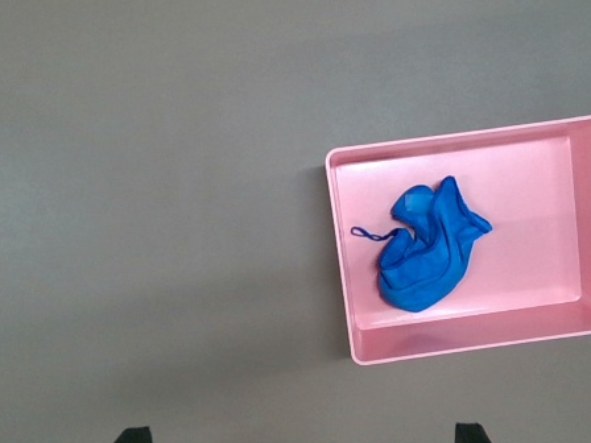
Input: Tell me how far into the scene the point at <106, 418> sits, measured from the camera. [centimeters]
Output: 70.0 cm.
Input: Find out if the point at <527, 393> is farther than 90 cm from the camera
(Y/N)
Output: N.
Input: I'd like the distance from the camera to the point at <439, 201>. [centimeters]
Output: 62.0 cm.
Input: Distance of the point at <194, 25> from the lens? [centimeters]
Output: 64.5 cm.
